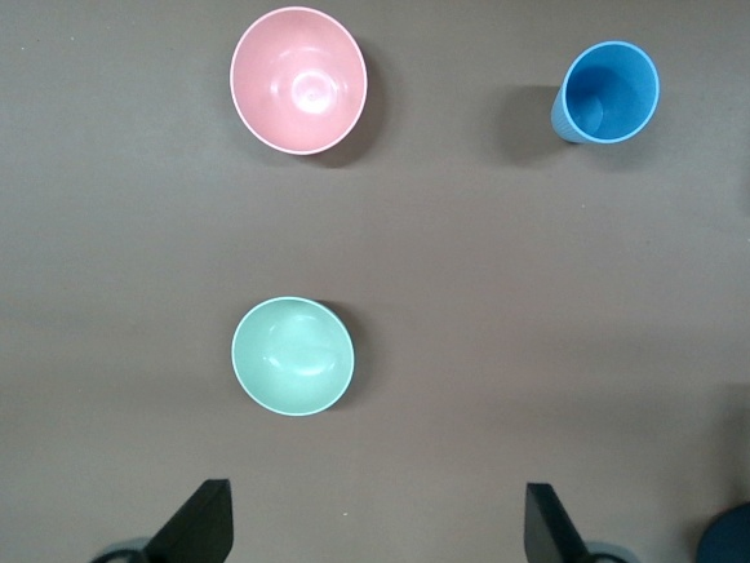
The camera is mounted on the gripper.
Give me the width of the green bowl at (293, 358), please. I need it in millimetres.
134 millimetres.
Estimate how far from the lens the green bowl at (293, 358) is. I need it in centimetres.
59.8 centimetres.
